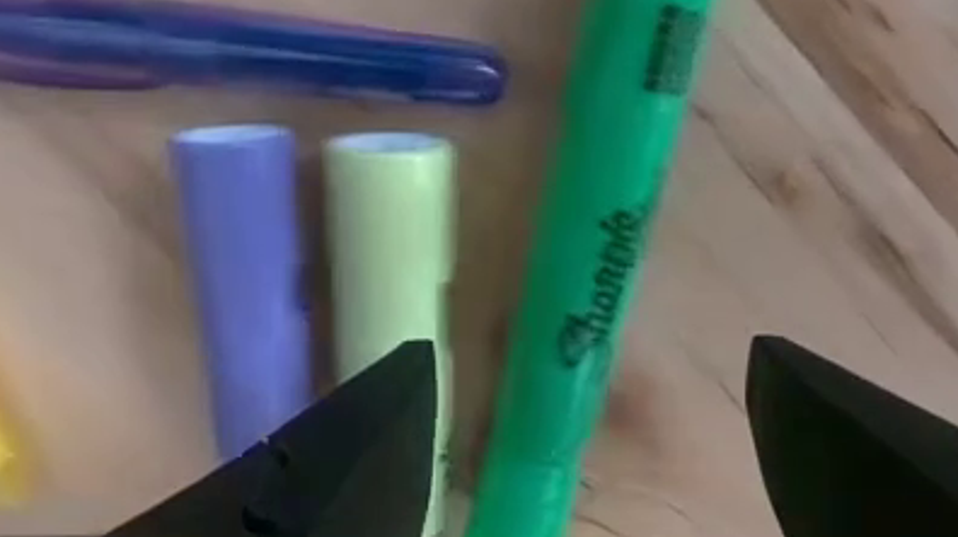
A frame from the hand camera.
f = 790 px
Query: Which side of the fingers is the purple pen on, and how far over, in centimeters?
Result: left 5.9
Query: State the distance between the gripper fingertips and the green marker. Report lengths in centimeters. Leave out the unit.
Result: 2.2
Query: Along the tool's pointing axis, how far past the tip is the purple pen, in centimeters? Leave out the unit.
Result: 2.3
